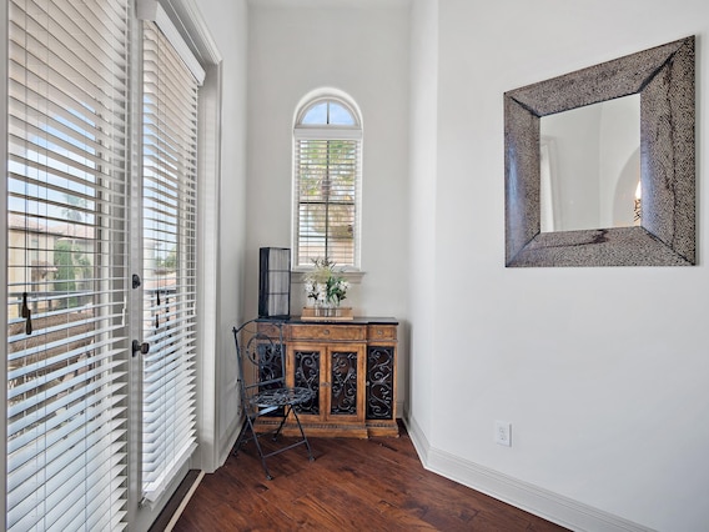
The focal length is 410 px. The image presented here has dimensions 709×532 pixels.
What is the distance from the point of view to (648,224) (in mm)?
1781

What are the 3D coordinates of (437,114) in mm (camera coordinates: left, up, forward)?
(-484, 891, 2428)

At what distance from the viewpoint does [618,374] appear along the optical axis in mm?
1854

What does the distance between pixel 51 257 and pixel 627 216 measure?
216 centimetres

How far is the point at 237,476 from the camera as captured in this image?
2226 millimetres

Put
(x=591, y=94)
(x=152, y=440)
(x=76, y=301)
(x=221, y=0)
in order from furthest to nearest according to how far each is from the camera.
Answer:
1. (x=221, y=0)
2. (x=591, y=94)
3. (x=152, y=440)
4. (x=76, y=301)

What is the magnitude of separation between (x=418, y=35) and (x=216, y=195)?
1.86m

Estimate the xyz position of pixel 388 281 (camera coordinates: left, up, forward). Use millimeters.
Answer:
(-267, -124, 3245)

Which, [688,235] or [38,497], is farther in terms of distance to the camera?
[688,235]

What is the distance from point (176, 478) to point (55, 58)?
1.87 metres

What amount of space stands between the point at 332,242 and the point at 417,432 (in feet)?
4.98

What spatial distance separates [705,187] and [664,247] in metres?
0.26

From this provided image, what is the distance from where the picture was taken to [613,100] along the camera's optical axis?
188 cm

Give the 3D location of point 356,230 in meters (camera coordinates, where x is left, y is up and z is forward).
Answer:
(-0.01, 0.29, 3.30)

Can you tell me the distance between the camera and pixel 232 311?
8.78 feet

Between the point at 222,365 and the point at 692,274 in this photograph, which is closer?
the point at 692,274

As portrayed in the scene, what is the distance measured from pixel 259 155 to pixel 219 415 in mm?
1925

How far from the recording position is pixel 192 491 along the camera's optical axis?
2042 millimetres

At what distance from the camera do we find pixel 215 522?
1824mm

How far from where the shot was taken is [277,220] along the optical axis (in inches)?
125

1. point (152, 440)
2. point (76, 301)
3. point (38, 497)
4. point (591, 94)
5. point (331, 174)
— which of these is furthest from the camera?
point (331, 174)

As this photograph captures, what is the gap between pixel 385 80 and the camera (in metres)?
3.22

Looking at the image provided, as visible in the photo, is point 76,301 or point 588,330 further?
point 588,330
